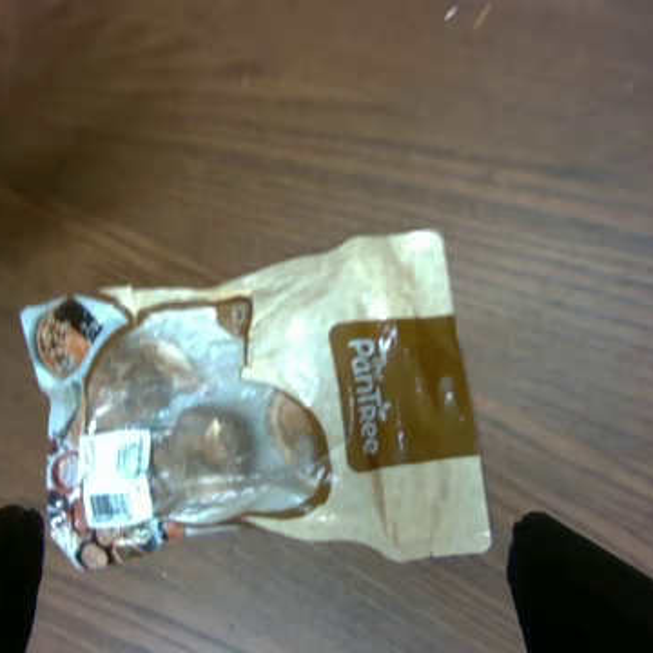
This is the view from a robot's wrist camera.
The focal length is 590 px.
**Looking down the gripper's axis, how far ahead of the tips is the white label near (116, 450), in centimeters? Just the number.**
17.5

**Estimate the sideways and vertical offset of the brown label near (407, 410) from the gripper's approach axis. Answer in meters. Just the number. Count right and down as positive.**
[+0.060, +0.085]

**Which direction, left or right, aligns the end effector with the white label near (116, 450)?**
left

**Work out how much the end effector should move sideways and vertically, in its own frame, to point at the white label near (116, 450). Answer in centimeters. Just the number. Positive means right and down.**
[-8.5, +11.3]

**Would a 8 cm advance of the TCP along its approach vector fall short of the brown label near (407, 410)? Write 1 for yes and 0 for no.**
1

